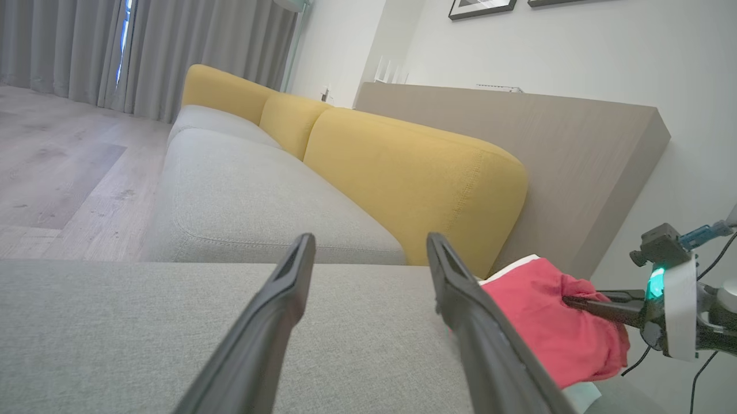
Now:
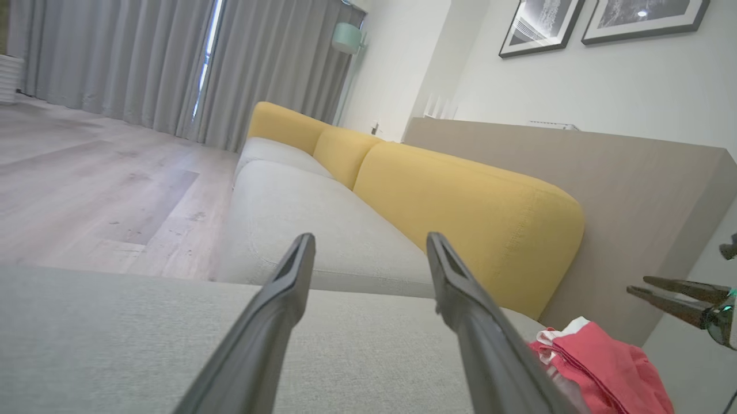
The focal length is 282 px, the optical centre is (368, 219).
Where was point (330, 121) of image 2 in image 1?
[277, 86]
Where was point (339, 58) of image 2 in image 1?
[284, 16]
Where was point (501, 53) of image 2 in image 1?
[450, 14]
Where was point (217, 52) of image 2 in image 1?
[140, 10]
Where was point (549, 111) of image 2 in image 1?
[497, 75]
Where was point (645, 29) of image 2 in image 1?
out of view
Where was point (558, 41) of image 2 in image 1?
[505, 3]
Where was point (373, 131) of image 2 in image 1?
[323, 97]
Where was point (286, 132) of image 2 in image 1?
[227, 99]
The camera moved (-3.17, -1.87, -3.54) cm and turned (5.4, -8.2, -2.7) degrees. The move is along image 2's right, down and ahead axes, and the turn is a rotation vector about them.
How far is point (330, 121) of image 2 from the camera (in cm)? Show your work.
Same point in image 1: (277, 86)
Lens distortion: small
Without the rotation = (277, 86) rotated by (-5.4, 8.2, 2.7) degrees = (328, 118)
Parallax in y = 118 − 121 = -3 px, too small to triangulate
Estimated depth ≈ 356.1 cm
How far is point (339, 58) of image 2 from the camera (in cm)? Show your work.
Same point in image 1: (284, 16)
Lens distortion: small
Without the rotation = (284, 16) rotated by (-5.4, 8.2, 2.7) degrees = (338, 56)
Parallax in y = 56 − 58 = -2 px, too small to triangulate
Estimated depth ≈ 337.6 cm
